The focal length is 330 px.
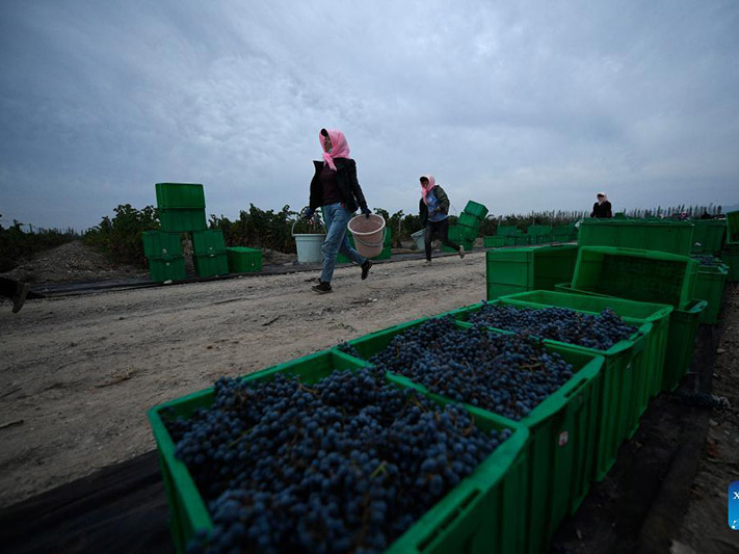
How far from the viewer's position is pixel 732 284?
6254 mm

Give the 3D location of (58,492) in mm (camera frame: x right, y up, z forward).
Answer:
(-1429, -995, 1601)

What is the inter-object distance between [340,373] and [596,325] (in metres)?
1.43

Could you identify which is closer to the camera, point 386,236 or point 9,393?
point 9,393

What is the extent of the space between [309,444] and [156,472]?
4.23 feet

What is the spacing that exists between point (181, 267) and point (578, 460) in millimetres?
8445

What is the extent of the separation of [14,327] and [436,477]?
5411 millimetres

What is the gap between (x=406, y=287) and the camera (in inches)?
227

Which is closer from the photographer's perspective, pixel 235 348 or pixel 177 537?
pixel 177 537

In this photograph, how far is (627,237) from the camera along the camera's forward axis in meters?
3.90

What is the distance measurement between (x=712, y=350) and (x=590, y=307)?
166cm

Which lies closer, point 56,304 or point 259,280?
point 56,304

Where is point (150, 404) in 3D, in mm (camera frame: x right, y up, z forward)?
(-1443, -847, 2263)

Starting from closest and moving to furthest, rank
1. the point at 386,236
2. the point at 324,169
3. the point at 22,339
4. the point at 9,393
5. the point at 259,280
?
the point at 9,393 → the point at 22,339 → the point at 324,169 → the point at 259,280 → the point at 386,236

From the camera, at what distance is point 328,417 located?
3.65 ft

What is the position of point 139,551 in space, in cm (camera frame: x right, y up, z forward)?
(-90, -108, 134)

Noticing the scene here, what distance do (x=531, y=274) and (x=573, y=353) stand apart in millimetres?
2072

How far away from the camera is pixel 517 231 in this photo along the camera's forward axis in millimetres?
20676

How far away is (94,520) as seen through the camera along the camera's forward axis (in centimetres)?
148

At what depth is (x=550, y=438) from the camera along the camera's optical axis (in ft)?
3.72

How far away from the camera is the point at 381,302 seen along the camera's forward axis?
15.5ft

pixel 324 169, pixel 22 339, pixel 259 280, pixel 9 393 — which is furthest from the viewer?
pixel 259 280

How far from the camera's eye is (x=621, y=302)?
7.91 ft
